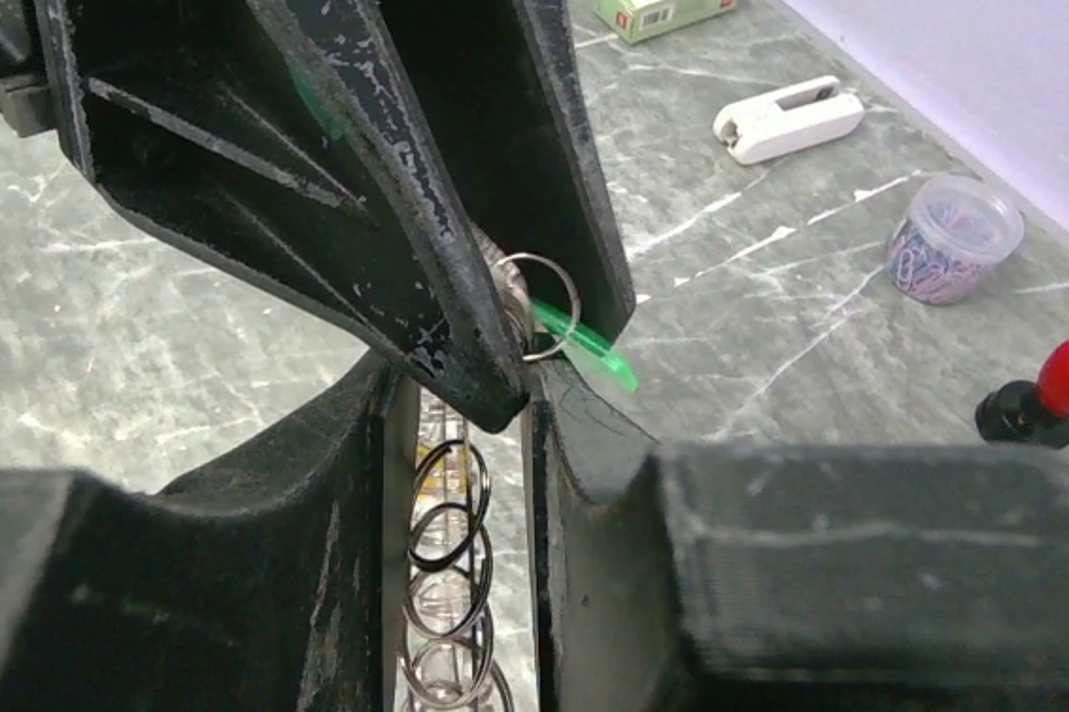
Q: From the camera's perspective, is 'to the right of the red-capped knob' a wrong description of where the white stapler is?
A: Yes.
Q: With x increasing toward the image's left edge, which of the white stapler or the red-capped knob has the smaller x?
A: The red-capped knob.
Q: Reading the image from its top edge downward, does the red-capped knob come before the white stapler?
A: No.
